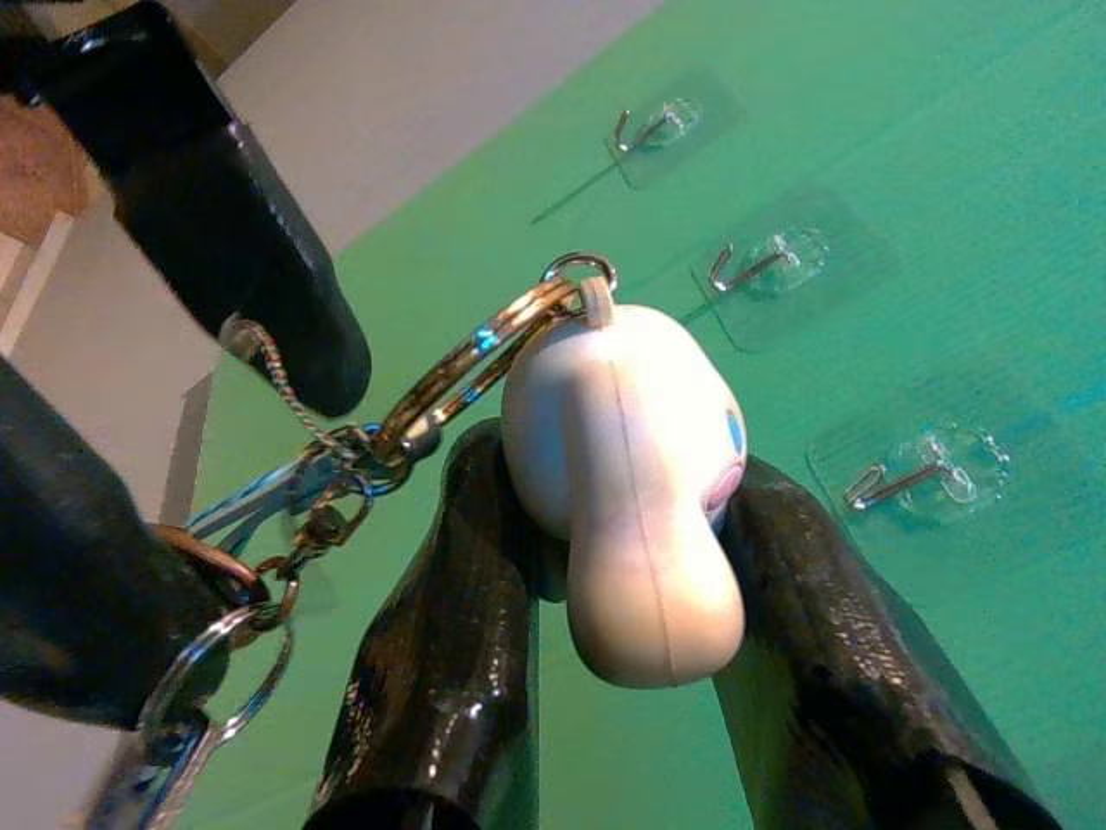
Roughly how far is the cream figure-shaped keychain charm at (624,427) from the green board at (946,121) in the actual scene? Answer: About 0.242 m
How long is the cream figure-shaped keychain charm at (624,427), as best you can tell? Answer: About 0.037 m
the cream figure-shaped keychain charm at (624,427) how wide Answer: About 0.024 m
